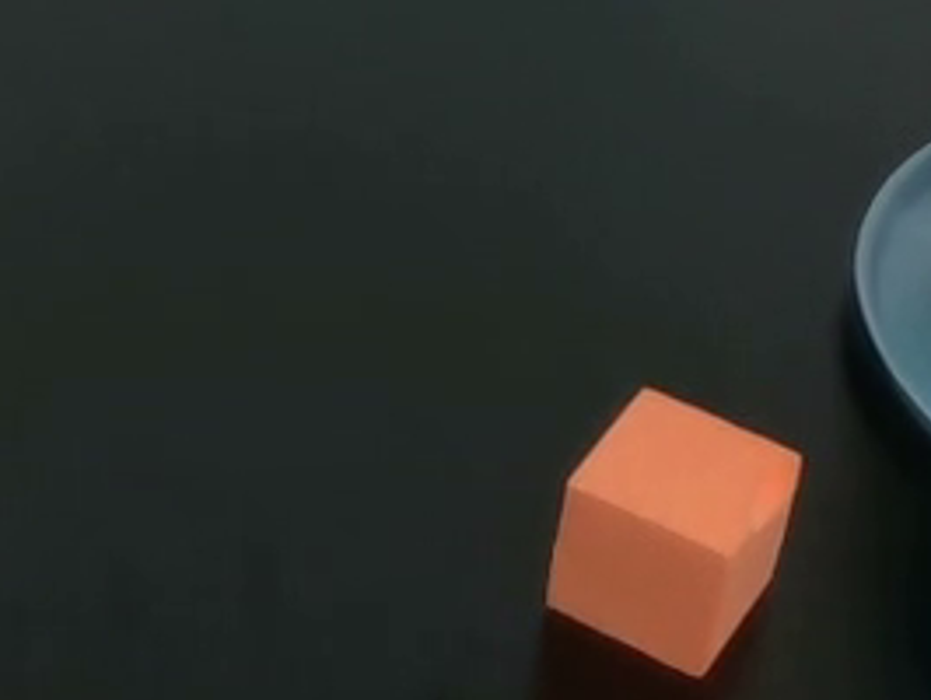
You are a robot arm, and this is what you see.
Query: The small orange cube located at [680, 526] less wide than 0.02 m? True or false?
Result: False.
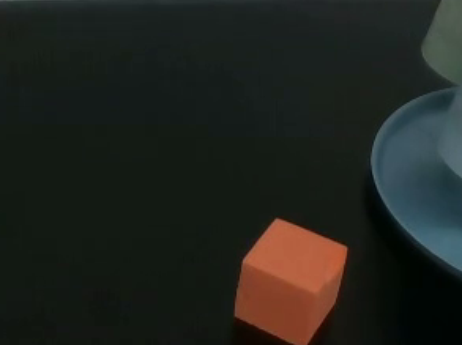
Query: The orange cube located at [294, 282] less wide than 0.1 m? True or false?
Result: True.
